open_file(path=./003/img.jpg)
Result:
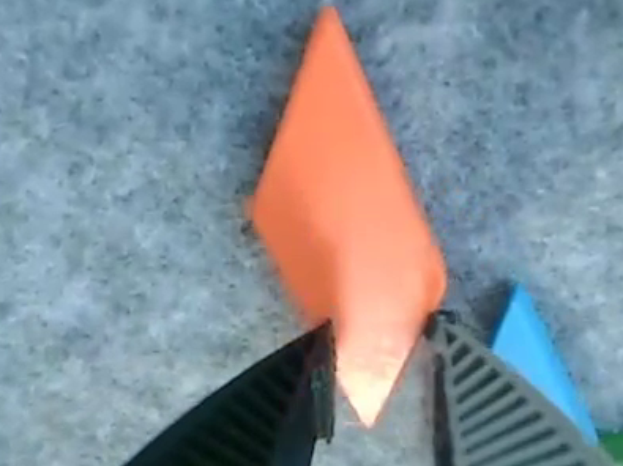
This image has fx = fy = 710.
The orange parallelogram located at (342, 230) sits 0.114 m from the camera.
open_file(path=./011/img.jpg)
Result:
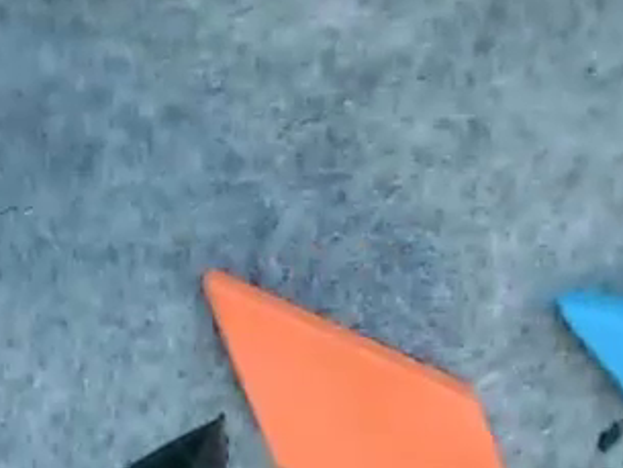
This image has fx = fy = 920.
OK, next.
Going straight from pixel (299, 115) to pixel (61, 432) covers 0.070 m.
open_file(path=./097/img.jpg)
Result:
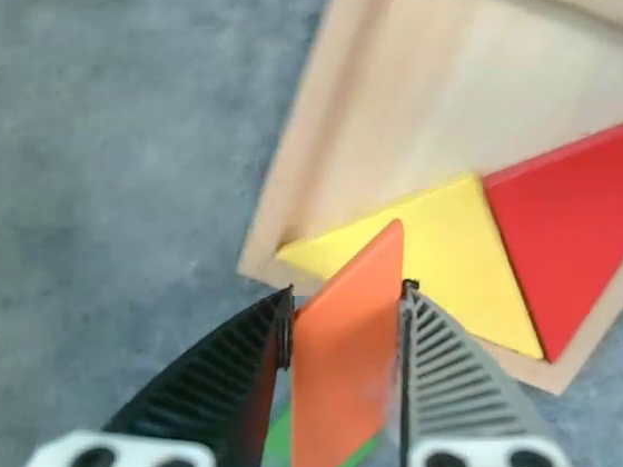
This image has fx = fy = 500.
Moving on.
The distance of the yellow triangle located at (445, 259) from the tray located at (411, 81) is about 0.056 m.
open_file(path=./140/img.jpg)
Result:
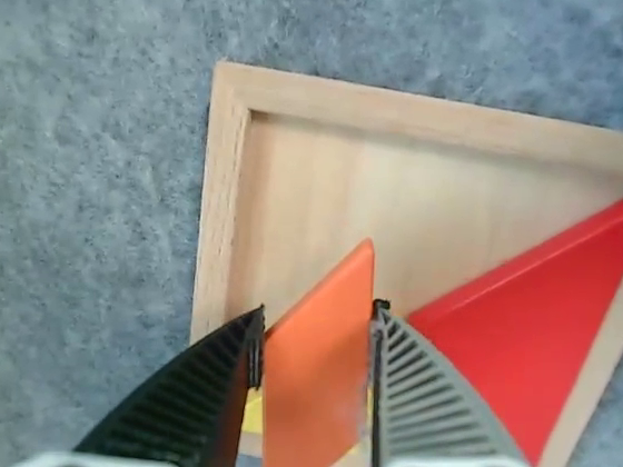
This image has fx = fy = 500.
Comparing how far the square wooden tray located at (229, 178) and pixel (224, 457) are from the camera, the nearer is pixel (224, 457).
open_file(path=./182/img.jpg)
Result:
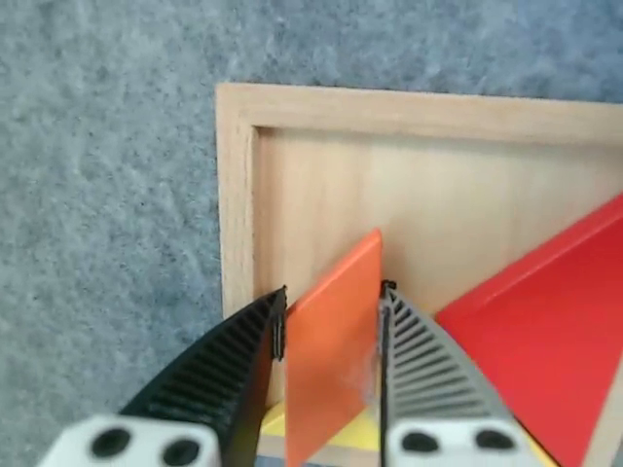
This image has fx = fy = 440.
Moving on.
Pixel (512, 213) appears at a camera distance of 0.116 m.
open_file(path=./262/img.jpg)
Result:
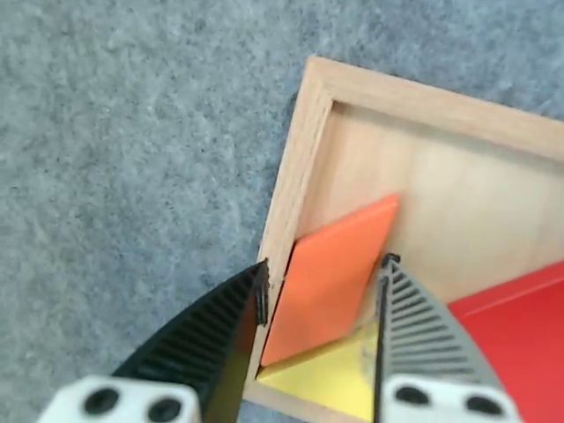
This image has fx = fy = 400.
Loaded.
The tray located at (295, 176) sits 0.119 m from the camera.
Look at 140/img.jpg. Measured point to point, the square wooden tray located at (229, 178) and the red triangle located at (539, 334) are 0.094 m apart.
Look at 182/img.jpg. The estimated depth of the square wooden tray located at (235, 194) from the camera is 0.118 m.
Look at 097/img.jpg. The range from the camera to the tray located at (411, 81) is 0.151 m.
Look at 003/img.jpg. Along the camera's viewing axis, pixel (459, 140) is 0.112 m out.
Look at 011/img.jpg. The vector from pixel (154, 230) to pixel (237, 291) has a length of 0.018 m.
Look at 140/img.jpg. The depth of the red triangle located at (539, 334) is 0.139 m.
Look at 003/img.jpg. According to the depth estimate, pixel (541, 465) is 0.086 m from the camera.
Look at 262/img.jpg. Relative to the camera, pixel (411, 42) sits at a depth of 0.110 m.
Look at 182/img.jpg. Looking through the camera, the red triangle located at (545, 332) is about 0.118 m away.
